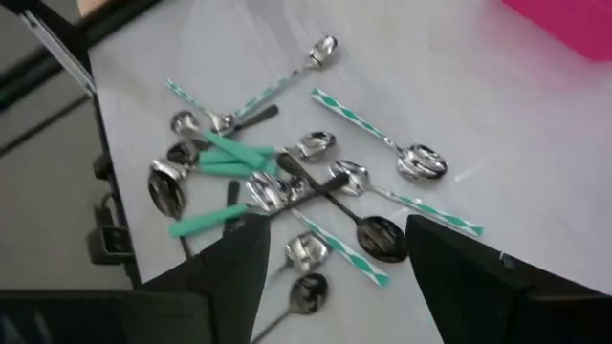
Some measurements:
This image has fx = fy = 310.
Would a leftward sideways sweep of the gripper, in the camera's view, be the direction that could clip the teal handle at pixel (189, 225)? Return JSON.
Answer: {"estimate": "yes"}
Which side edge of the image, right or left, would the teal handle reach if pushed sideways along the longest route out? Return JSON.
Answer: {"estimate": "right"}
